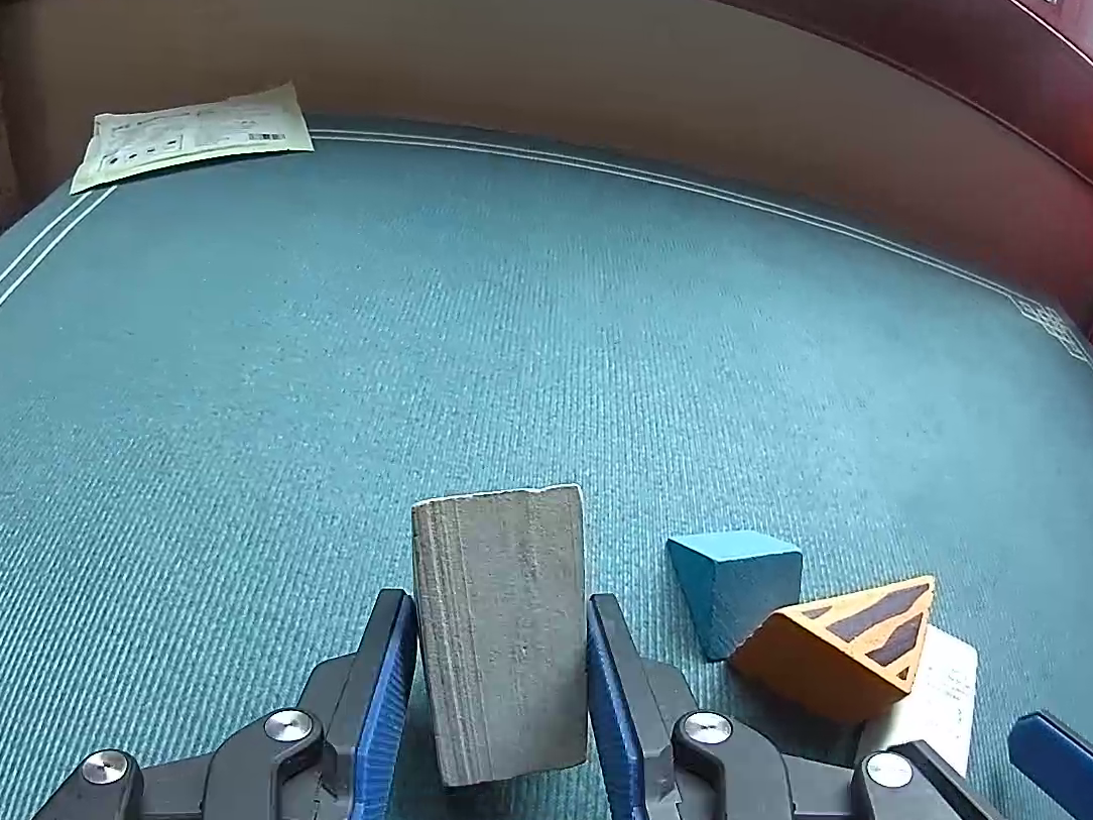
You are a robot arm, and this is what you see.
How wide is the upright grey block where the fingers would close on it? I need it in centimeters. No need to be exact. 3 cm
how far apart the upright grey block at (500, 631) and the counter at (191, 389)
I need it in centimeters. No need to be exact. 14 cm
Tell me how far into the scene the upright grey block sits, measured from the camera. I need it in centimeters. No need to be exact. 10 cm
